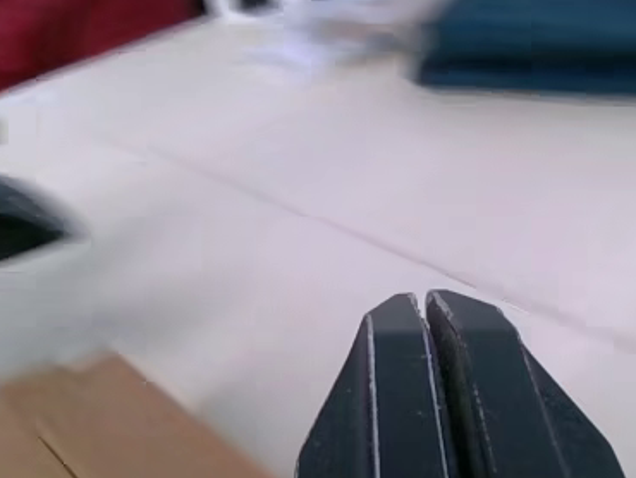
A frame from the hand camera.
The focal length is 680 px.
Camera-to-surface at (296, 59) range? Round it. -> 25 inches.
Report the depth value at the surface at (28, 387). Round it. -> 8 inches.
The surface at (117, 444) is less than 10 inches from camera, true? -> Yes.
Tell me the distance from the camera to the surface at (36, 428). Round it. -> 7 inches.
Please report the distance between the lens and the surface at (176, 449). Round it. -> 7 inches.
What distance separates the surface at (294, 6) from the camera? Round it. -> 25 inches.
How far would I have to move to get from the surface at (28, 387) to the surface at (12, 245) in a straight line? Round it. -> 2 inches.
